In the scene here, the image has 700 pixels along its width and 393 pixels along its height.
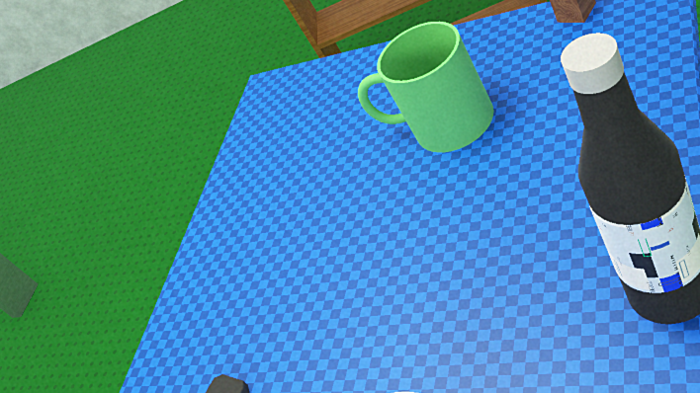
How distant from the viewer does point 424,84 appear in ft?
2.40

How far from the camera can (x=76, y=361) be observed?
224.4cm

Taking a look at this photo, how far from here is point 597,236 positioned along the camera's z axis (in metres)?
0.65

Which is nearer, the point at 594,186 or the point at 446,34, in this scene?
the point at 594,186

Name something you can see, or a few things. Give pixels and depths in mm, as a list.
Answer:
- cube (572,1): 810 mm
- bottle (637,190): 482 mm
- mug (435,97): 743 mm

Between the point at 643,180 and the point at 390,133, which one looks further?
the point at 390,133

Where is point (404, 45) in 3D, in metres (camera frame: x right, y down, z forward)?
(0.053, -0.146, 0.793)

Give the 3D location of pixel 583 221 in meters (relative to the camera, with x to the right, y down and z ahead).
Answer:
(0.189, 0.020, 0.667)

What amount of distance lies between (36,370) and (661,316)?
6.845 ft

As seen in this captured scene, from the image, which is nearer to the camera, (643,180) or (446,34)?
(643,180)

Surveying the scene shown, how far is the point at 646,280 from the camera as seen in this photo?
54.5 centimetres

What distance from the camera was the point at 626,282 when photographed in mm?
565

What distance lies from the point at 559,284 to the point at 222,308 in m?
0.33

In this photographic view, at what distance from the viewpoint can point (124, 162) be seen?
2.82 meters

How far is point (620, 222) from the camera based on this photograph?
0.51 meters

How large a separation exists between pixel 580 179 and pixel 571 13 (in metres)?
0.37

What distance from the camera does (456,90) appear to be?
0.75 m

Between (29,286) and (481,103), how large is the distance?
6.952ft
